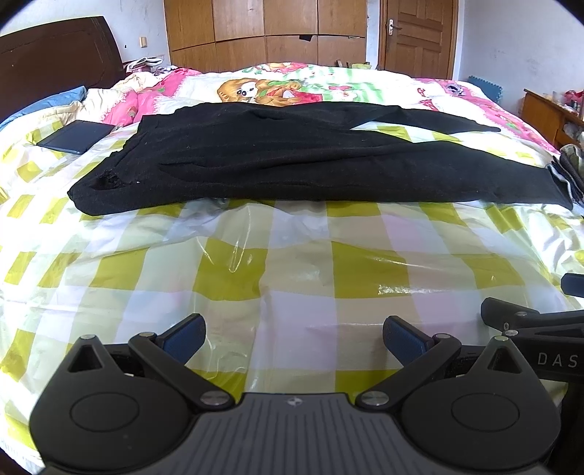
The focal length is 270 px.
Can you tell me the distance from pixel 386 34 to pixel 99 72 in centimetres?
257.9

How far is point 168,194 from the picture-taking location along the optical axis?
0.932 feet

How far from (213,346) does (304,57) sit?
2379 millimetres

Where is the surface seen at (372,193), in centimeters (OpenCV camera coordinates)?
(8.7, -6.5, 28.6)

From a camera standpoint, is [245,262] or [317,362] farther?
[245,262]

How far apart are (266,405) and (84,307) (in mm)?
210

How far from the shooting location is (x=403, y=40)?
200.7 centimetres

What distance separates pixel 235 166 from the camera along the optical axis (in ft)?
1.059

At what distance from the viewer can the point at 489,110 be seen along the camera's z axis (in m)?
0.732

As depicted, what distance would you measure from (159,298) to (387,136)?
39.7 centimetres

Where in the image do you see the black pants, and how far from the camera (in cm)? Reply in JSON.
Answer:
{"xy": [277, 164], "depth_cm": 32.6}

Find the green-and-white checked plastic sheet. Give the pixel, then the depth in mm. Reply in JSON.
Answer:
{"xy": [277, 263], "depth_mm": 218}

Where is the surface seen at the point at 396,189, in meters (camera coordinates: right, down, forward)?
(0.121, -0.074, 0.298)

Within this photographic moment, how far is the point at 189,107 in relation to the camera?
1.676 feet

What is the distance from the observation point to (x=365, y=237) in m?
0.241

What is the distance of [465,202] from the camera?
0.982 feet

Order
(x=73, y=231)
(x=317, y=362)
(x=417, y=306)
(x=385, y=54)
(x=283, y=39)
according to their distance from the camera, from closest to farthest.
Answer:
(x=317, y=362) → (x=417, y=306) → (x=73, y=231) → (x=283, y=39) → (x=385, y=54)

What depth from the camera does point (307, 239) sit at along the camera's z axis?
0.238 metres

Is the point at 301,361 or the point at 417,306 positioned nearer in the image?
the point at 301,361
